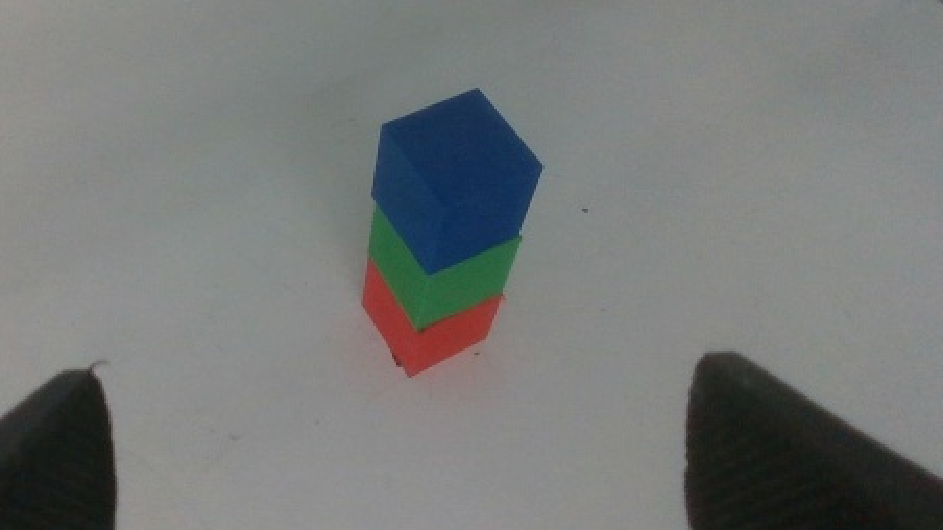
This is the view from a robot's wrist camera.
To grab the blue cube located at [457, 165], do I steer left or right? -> right
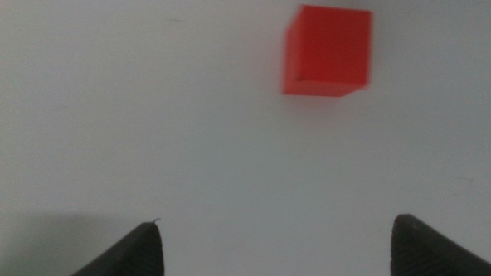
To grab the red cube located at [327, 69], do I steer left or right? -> right
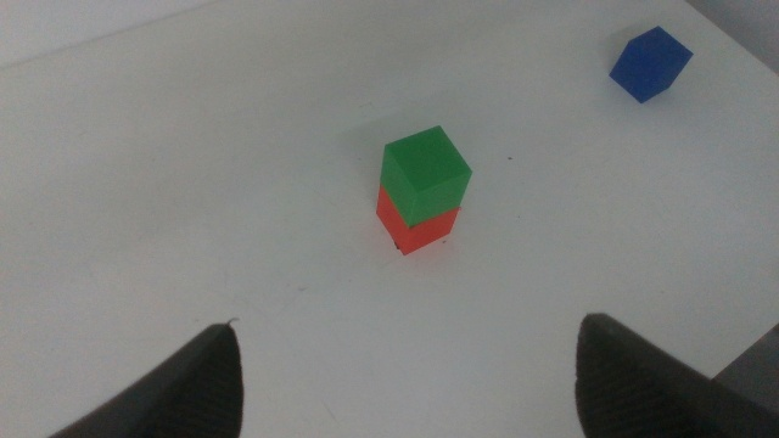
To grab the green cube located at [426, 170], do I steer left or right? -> right
